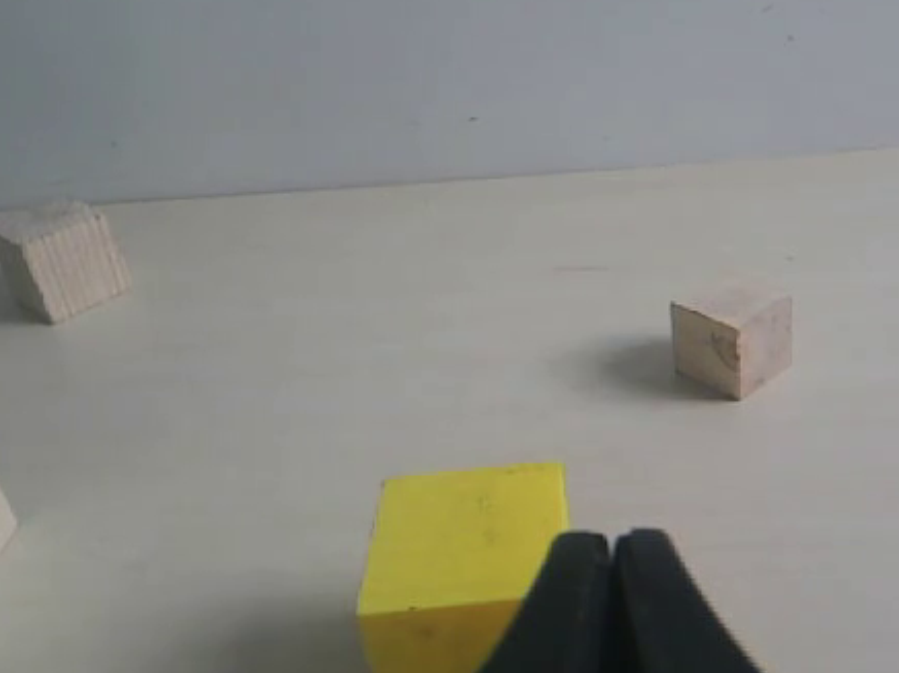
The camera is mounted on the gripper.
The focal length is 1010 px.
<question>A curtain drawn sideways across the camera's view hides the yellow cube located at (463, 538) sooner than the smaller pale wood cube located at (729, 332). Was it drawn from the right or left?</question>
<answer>left</answer>
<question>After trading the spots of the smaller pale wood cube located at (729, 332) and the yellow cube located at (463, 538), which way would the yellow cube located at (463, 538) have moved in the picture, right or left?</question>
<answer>right</answer>
